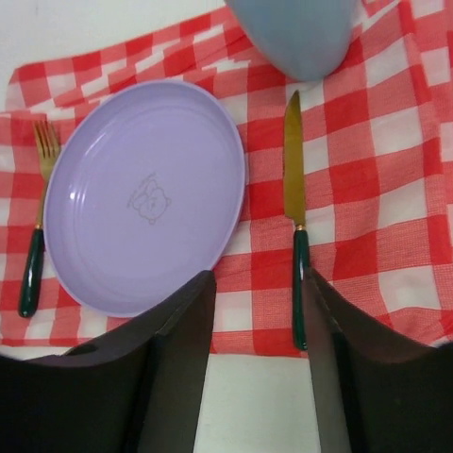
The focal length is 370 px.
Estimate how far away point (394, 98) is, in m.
0.254
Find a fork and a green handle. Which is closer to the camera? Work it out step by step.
Fork: pixel (48, 146), depth ≈ 37.4 cm
Green handle: pixel (31, 278), depth ≈ 34.0 cm
Comparison: 34.0 < 37.4
Closer: green handle
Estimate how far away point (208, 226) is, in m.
0.294
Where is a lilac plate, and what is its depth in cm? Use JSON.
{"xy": [147, 188], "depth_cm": 32.5}
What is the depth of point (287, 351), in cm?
25.3
